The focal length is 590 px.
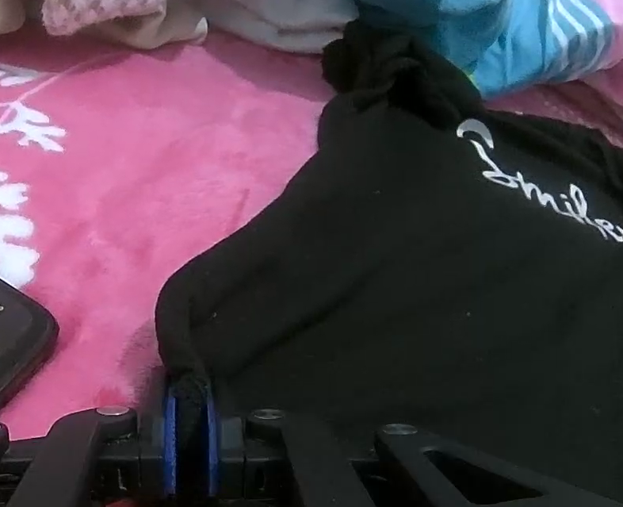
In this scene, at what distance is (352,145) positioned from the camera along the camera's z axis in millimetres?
303

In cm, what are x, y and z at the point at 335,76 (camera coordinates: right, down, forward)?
(2.0, -12.7, 41.8)

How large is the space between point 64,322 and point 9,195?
6.3 centimetres

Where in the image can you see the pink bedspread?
(110, 139)

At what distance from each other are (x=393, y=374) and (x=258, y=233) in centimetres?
6.7

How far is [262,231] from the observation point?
21.1 centimetres

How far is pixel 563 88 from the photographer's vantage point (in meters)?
0.72

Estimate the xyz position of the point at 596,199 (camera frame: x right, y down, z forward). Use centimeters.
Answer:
(25.4, -4.6, 47.9)

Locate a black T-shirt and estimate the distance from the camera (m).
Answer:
(506,329), 0.253 m

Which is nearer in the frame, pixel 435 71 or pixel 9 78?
pixel 9 78

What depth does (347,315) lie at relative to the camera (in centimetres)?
21.0

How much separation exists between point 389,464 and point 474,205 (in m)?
0.27

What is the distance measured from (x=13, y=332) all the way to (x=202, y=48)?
12.10 inches

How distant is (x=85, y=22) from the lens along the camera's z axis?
0.28 metres

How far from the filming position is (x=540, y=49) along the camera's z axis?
54.0 cm

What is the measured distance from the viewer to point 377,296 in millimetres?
226

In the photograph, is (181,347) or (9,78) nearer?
(181,347)

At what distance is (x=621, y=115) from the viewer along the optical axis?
70.5 cm

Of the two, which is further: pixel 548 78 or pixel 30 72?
pixel 548 78
